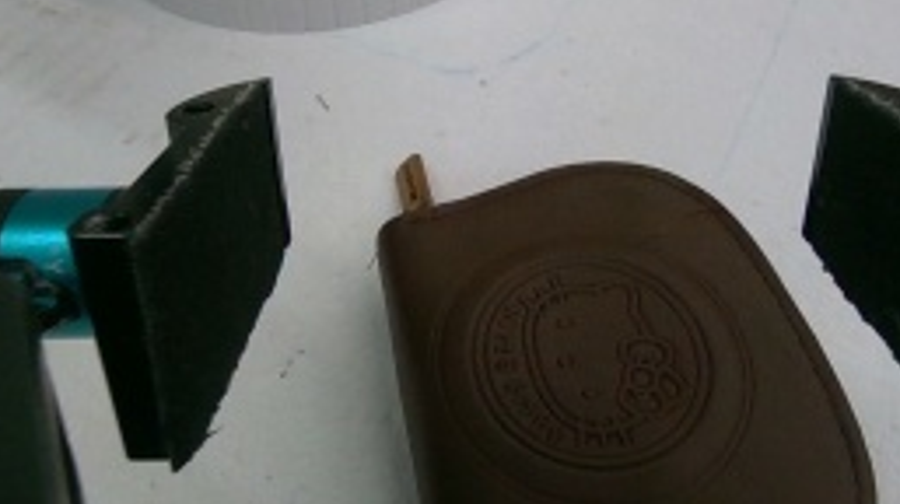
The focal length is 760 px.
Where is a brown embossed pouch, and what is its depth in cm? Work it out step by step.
Pixel: (639, 453)
Edge pixels: (400, 374), (831, 374)
Apparent span = 831 − 400 = 431 px
True span ≈ 8.4 cm
Distance = focal length × true span ÷ apparent span = 760 × 8.4 ÷ 431 = 14.8 cm
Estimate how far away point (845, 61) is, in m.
0.253
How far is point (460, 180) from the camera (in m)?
0.216
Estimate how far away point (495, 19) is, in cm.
26.7
